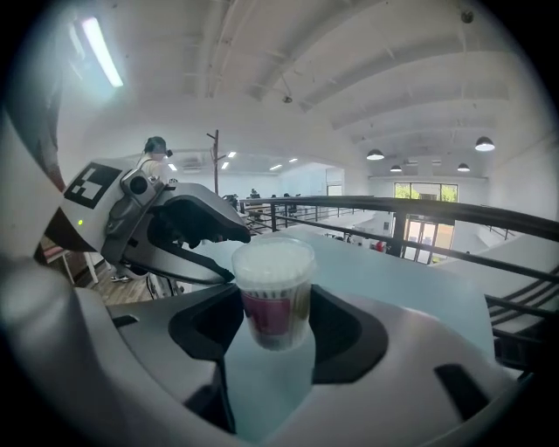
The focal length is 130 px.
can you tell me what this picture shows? a gripper's jaws are around a small clear plastic tub with a pinkish label above a pale table, with another robotic gripper to the left and a big white room with black railings behind.
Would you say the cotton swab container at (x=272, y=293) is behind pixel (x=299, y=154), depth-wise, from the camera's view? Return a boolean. False
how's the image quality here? it's bright but a bit soft and hazy, with fisheye distortion and dark corners.
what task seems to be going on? gripping a small plastic container
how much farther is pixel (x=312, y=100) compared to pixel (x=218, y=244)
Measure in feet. 6.7 feet.
